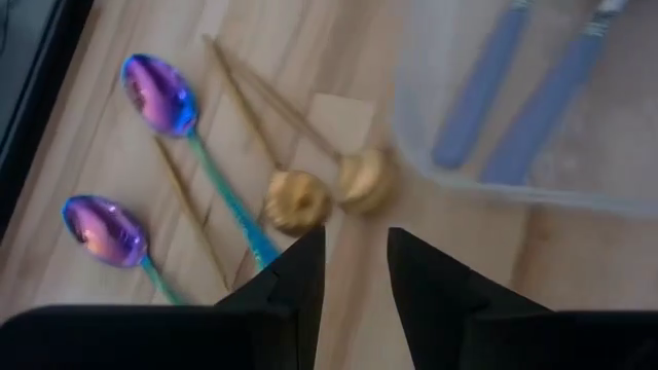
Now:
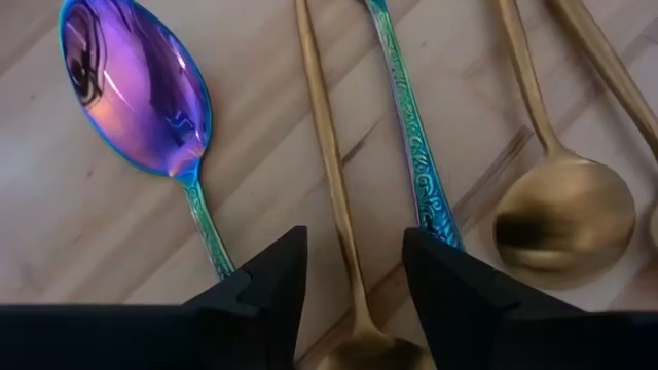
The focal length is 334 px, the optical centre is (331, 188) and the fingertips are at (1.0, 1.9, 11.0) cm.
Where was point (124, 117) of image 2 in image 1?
[102, 245]
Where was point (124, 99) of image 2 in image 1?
[98, 237]
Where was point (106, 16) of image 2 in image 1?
[79, 208]
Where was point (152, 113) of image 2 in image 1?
[112, 239]
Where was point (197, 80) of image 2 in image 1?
[127, 214]
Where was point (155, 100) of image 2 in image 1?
[113, 232]
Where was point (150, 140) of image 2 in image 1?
[117, 251]
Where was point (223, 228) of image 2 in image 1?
[167, 278]
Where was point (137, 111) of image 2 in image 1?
[105, 241]
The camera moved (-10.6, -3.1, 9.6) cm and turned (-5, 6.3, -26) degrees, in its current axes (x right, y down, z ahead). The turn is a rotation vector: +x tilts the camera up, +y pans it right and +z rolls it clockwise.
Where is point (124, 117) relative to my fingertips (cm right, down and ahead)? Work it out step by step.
In image 1: (102, 245)
Lens distortion: small
With the camera's turn undone = (102, 245) rotated by (5, -6.3, 26) degrees = (48, 96)
Shift in x = 48 - 124 = -76 px
Pixels from centre = 48 - 331 = -283 px
Depth = (focal length * move right - pixels from centre * move ahead) / shift = (334 * (-10.6) - (-283) * 9.6) / (-76) = (-3540.4 - (-2716.8)) / (-76) = -823.6 / (-76) = 10.8 cm
Right of the camera = (x - centre x) * depth / focal length = (124 - 331) * 10.8 / 334 = -6.7 cm
Down from the camera = (y - centre y) * depth / focal length = (117 - 188) * 10.8 / 334 = -2.3 cm
Offset = (right, down, depth) - fingertips = (-6.7, -2.3, 10.8) - (1.0, 1.9, 11.0) = (-7.7, -4.2, -0.2) cm
Between the fingers? no
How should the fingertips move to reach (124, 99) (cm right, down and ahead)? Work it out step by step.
In image 1: (98, 237)
Lens distortion: small
With the camera's turn undone = (98, 237) rotated by (5, -6.3, 26) degrees = (47, 86)
Shift in x = 47 - 124 = -77 px
Pixels from centre = 47 - 331 = -284 px
Depth = (focal length * move right - pixels from centre * move ahead) / shift = (334 * (-10.6) - (-284) * 9.6) / (-77) = (-3540.4 - (-2726.4)) / (-77) = -814 / (-77) = 10.6 cm
Right of the camera = (x - centre x) * depth / focal length = (124 - 331) * 10.6 / 334 = -6.6 cm
Down from the camera = (y - centre y) * depth / focal length = (99 - 188) * 10.6 / 334 = -2.8 cm
Offset = (right, down, depth) - fingertips = (-6.6, -2.8, 10.6) - (1.0, 1.9, 11.0) = (-7.6, -4.7, -0.4) cm
Between the fingers? no
